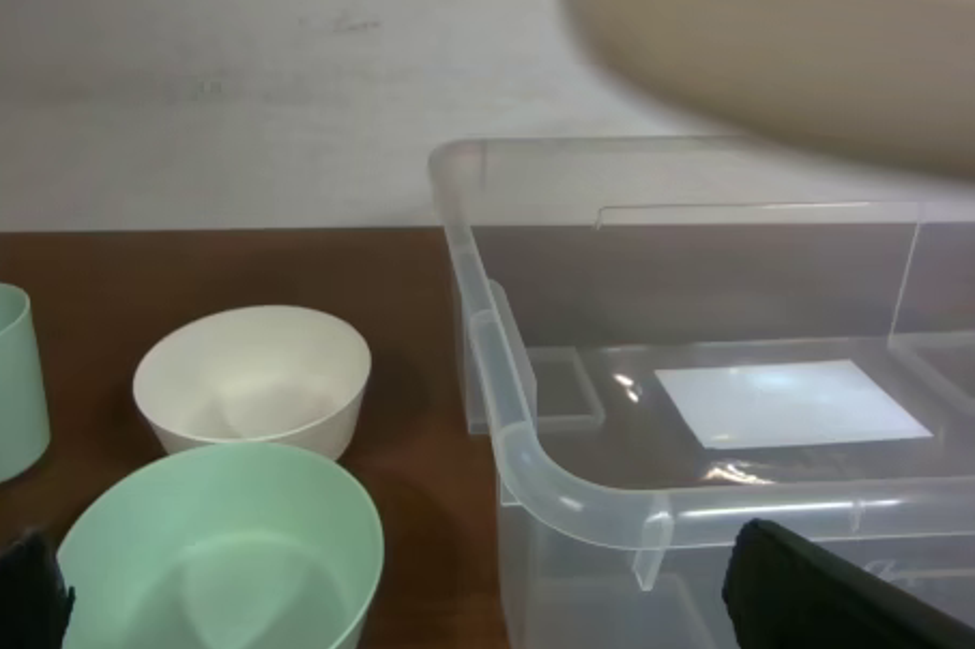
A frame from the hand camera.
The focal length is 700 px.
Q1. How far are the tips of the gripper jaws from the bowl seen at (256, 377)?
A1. Approx. 32.0 centimetres

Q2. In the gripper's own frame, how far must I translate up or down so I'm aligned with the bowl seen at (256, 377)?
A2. Down: 13.8 centimetres

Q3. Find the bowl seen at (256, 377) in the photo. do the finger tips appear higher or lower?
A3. Lower

